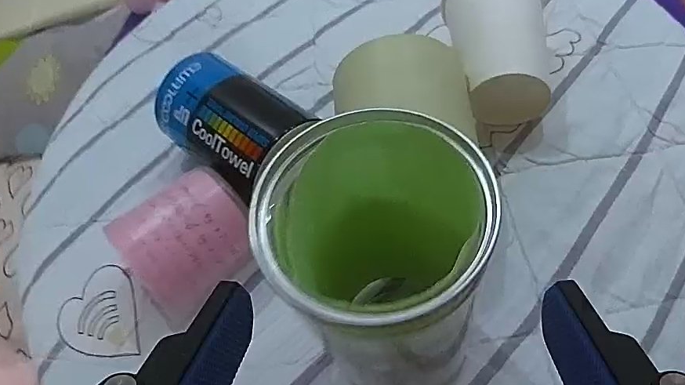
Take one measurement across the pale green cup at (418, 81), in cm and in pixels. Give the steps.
Actual size ≈ 7.1 cm
Edge pixels: (337, 65), (467, 92)
Size in the image = √((467 − 337)² + (92 − 65)²) = 133 px
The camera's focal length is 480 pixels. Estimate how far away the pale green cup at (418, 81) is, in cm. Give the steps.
Distance = focal length × actual size ÷ size in the image = 480 × 7.1 ÷ 133 = 25.6 cm
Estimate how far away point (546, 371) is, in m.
0.209
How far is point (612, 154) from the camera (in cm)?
27.8
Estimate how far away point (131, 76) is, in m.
0.376
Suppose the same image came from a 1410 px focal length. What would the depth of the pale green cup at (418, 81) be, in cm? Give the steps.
Distance = focal length × actual size ÷ size in the image = 1410 × 7.1 ÷ 133 = 75.3 cm
